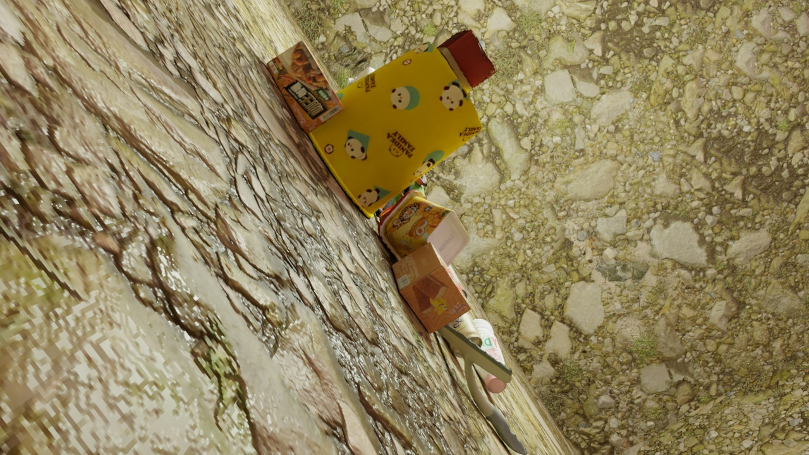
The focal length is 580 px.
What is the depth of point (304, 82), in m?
0.939
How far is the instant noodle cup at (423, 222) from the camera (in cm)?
101.0
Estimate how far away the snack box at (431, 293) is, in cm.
91.2
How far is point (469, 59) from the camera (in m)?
0.983
